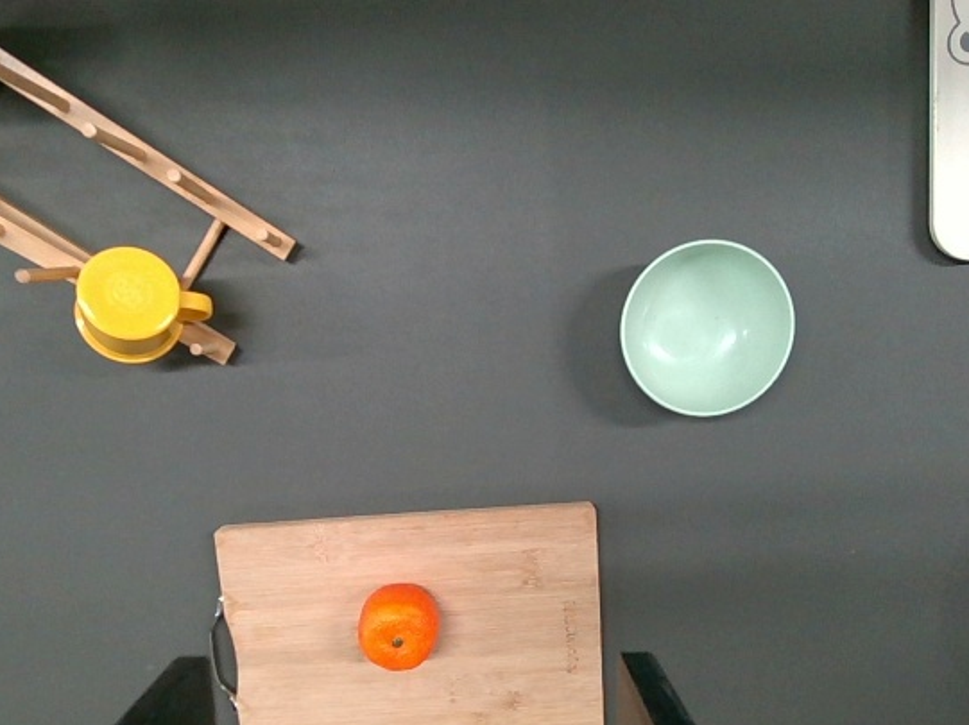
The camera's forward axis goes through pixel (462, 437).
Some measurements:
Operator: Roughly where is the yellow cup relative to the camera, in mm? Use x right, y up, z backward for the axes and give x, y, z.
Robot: [-229, 93, -478]
